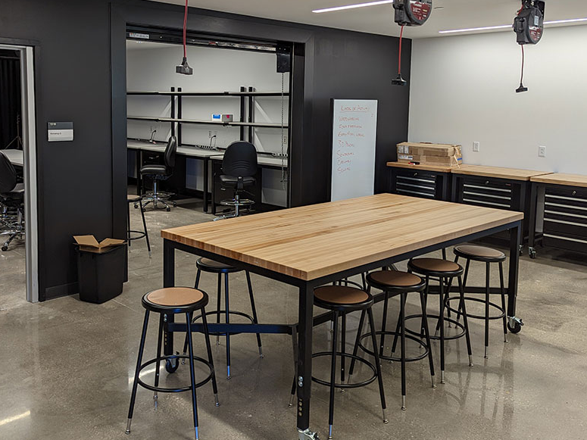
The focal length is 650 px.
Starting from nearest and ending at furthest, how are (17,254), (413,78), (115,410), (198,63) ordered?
(115,410)
(17,254)
(413,78)
(198,63)

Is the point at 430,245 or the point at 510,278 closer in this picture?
the point at 430,245

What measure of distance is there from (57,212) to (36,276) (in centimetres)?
52

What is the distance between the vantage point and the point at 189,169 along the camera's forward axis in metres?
10.1

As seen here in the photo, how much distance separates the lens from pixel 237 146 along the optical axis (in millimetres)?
7965

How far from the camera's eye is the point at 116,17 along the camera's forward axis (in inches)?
204

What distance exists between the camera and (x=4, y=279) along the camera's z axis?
219 inches

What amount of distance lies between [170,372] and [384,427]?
50.4 inches

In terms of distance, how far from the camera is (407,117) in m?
8.49

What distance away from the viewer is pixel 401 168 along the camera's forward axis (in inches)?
313

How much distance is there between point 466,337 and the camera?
4090mm

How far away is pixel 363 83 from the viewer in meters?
7.73

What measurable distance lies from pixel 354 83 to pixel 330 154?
2.98ft

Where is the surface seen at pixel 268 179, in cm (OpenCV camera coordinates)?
(-35, -55, 897)

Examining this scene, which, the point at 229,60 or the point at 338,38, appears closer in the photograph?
the point at 338,38

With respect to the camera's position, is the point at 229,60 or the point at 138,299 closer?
the point at 138,299

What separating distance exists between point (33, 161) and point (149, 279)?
144 cm

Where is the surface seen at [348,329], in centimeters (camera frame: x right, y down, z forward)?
(38, 77, 456)

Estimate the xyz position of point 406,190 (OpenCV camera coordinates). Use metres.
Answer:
(1.37, -0.36, 7.99)

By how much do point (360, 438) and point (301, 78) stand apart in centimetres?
471

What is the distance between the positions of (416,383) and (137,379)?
158 cm

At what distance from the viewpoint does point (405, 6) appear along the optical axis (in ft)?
13.3

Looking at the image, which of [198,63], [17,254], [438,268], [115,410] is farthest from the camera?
[198,63]
